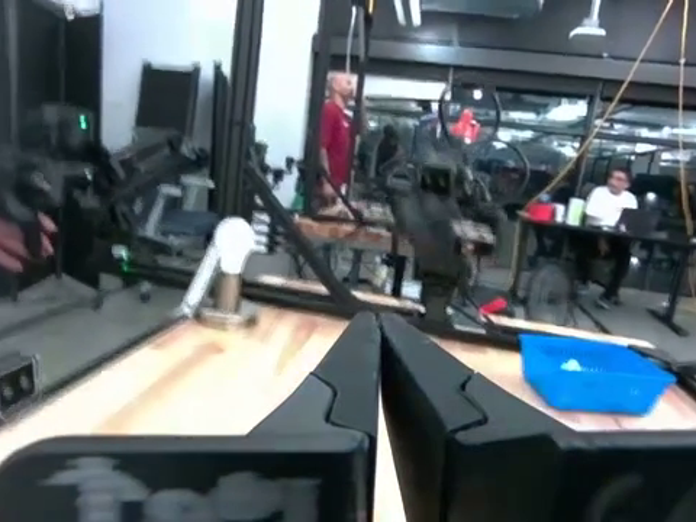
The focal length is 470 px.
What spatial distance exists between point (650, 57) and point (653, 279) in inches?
75.69

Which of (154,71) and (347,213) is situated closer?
(347,213)

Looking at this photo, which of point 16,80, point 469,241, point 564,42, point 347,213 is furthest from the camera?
point 564,42

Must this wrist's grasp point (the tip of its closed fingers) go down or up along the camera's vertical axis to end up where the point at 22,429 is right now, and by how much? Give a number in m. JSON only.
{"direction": "down", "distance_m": 0.128}

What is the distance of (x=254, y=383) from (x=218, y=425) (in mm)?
92

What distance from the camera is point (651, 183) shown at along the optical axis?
13.640 feet

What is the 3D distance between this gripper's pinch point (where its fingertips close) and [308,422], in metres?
0.051

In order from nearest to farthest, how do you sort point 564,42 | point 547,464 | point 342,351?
point 547,464 → point 342,351 → point 564,42

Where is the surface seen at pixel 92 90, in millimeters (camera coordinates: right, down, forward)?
(-1712, -1139, 3115)

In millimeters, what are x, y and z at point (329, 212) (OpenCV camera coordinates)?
(-79, -209, 2039)

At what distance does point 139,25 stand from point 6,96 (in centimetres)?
113.5

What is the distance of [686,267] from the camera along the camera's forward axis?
4068mm

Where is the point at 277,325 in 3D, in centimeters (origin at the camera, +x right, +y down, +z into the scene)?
(-10.8, 9.9, 72.9)

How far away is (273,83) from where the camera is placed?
131.38 inches

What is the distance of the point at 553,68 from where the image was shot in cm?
398.9

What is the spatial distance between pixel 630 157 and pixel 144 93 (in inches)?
159.22

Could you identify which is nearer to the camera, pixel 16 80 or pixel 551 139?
pixel 16 80

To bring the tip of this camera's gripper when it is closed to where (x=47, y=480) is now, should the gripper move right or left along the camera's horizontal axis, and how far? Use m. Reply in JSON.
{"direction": "left", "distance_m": 0.031}

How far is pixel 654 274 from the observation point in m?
4.307

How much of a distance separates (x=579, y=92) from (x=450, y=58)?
3.717 feet

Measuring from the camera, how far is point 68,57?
116.01 inches

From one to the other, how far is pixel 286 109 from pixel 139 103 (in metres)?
1.109

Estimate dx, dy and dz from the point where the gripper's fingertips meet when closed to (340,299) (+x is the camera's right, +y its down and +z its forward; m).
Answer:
(-0.023, 0.046, 0.688)

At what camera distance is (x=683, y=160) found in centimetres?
410.2

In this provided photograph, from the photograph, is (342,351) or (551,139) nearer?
(342,351)

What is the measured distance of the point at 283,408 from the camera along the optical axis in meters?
0.065

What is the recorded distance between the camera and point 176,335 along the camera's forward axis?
0.641 metres
